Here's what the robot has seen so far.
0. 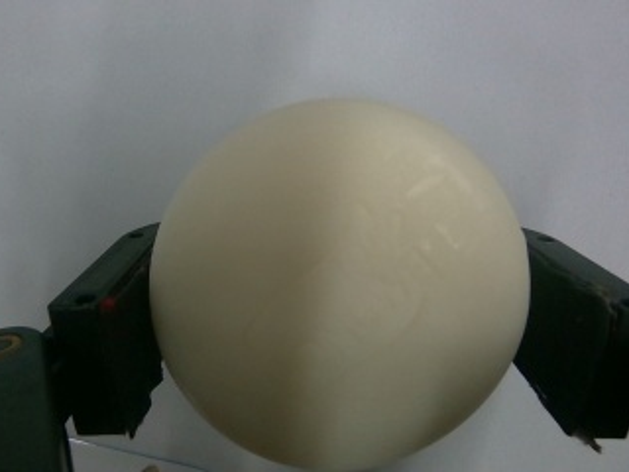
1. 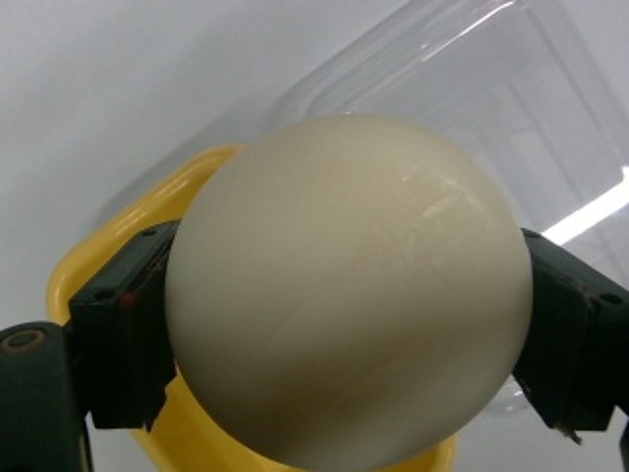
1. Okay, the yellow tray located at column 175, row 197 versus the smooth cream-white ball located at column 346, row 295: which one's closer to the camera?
The smooth cream-white ball.
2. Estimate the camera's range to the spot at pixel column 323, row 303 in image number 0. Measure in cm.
6.8 cm.
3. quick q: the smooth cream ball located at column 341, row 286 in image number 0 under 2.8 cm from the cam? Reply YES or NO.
NO.
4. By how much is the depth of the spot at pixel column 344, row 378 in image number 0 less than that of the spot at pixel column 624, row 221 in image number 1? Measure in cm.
9.0 cm.
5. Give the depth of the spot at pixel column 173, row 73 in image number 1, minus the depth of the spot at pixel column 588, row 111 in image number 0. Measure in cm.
5.6 cm.
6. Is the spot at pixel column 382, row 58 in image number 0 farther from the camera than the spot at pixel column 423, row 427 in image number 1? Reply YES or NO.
YES.
